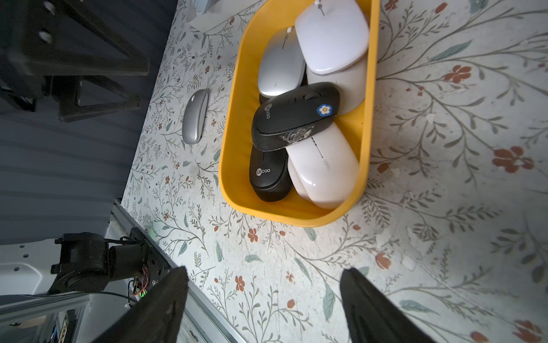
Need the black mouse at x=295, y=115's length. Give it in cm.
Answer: 9.1 cm
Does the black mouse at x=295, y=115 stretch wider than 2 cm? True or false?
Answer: True
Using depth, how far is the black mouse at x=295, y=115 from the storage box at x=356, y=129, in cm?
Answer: 7.7 cm
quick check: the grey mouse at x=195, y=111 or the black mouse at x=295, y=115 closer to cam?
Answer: The black mouse
